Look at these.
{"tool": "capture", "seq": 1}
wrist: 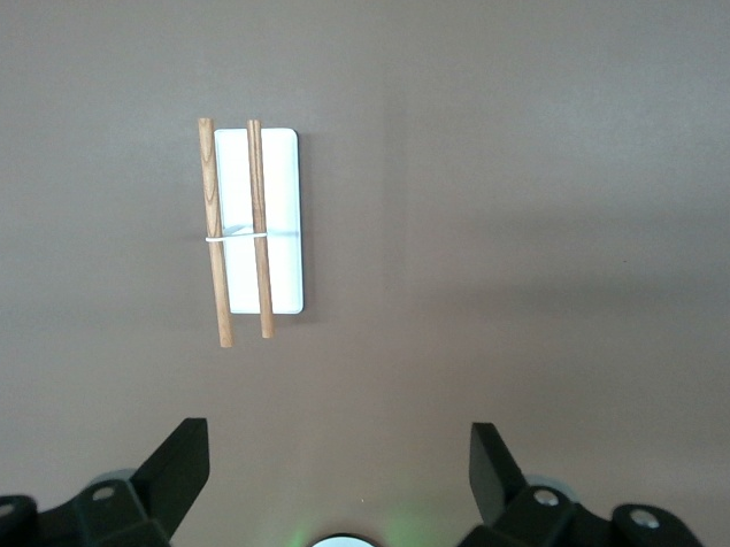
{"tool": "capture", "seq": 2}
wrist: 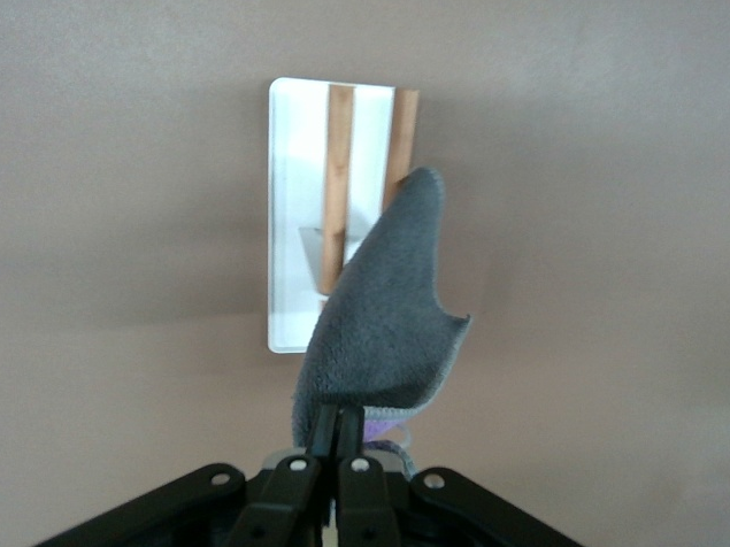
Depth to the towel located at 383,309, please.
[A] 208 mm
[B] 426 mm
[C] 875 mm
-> [A] 208 mm
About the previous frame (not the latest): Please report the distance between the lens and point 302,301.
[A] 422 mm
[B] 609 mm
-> [B] 609 mm
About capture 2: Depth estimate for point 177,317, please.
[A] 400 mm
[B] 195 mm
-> [A] 400 mm
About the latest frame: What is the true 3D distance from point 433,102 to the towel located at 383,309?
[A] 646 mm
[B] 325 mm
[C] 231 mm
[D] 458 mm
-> [C] 231 mm
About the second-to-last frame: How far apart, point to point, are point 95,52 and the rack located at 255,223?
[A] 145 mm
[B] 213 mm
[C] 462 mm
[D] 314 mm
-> [D] 314 mm
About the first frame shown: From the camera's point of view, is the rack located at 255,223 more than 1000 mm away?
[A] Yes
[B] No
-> [B] No
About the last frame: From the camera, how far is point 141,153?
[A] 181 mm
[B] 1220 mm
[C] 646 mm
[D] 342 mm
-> [D] 342 mm
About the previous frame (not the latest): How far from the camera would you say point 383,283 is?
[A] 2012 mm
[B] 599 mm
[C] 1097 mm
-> [B] 599 mm
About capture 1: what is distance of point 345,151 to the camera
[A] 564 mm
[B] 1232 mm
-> [A] 564 mm
